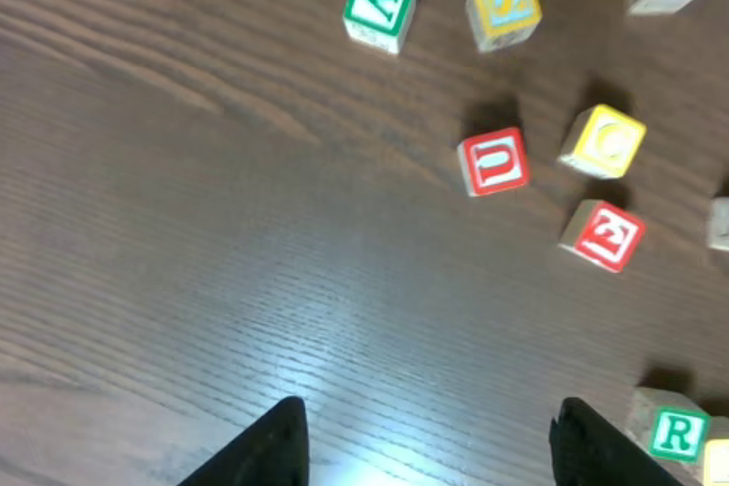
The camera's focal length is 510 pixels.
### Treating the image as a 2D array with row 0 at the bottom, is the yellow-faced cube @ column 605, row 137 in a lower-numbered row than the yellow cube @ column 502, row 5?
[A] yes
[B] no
[A] yes

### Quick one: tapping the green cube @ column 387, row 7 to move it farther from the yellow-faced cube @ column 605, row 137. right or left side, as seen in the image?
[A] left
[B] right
[B] right

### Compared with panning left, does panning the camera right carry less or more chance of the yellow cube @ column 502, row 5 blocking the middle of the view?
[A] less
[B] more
[B] more

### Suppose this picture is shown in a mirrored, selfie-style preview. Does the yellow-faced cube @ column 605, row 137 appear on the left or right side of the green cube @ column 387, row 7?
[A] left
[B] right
[A] left

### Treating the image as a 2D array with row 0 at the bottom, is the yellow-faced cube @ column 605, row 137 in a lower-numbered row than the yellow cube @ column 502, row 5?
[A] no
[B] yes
[B] yes

